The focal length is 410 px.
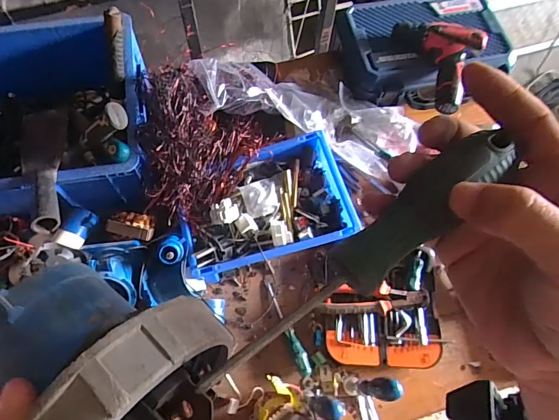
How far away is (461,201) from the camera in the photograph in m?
0.18

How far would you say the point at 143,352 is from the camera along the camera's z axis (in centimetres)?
15.9

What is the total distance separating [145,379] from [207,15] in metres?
1.21

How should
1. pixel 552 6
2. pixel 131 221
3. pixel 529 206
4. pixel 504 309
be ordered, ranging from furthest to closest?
pixel 552 6 > pixel 131 221 > pixel 504 309 > pixel 529 206

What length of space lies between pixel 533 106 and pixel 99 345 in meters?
0.22

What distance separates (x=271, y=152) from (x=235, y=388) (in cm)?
42.0

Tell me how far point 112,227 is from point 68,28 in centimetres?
40.8

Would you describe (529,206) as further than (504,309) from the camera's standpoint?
No

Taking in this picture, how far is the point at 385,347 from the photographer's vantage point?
731 mm

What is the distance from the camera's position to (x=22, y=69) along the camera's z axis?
0.85m

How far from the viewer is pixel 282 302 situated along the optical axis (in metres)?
0.77

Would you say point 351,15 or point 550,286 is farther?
point 351,15

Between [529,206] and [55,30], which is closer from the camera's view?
[529,206]

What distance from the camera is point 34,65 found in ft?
2.83

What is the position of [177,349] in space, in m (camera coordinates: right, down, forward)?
(-0.041, 0.056, 0.164)

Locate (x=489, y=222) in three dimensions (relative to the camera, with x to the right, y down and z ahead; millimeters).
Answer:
(87, 5, 173)

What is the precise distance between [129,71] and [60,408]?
2.292 feet

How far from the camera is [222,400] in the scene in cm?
70.6

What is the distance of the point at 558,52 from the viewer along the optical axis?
183.6cm

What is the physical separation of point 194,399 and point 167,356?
31 mm

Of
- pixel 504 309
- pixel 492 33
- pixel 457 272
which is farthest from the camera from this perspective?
pixel 492 33

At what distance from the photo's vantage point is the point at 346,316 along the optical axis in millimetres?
759

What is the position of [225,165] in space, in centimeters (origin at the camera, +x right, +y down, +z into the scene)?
(-9.9, -8.2, 74.6)
